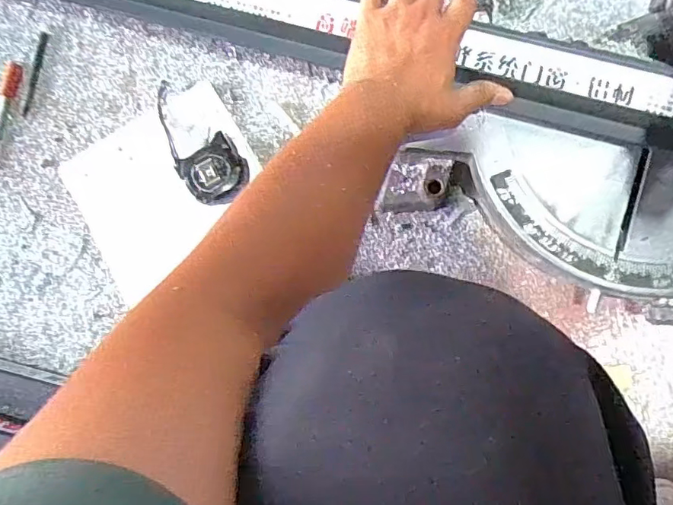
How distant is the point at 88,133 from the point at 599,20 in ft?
1.896

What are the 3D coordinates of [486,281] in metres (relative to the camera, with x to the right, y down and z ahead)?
(0.169, 0.033, 0.588)

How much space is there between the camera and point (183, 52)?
0.629 m

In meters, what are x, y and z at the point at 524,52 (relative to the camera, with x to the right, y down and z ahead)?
(0.159, -0.169, 0.440)

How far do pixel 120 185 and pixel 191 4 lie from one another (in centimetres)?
23.6

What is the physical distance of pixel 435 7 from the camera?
1.385ft

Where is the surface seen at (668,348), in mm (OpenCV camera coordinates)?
(361, 105, 564)

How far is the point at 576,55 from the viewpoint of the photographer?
0.435 m

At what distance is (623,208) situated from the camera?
1.643 ft

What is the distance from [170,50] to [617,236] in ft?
1.772

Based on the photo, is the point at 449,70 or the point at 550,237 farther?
the point at 550,237

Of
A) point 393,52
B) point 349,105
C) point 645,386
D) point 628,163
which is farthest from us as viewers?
point 645,386

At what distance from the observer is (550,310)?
580 mm

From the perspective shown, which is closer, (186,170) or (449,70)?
(449,70)

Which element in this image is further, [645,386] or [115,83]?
[115,83]

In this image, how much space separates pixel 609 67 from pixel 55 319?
0.645 m

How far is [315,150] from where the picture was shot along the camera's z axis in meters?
0.316

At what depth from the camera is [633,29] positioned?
48.1 cm

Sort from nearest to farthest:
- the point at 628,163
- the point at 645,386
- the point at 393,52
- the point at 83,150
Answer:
the point at 393,52, the point at 628,163, the point at 645,386, the point at 83,150

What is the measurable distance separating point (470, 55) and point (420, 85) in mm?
62

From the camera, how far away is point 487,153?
51.5 centimetres

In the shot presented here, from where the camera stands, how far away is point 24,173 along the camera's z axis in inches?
25.17

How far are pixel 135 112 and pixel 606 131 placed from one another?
513 millimetres
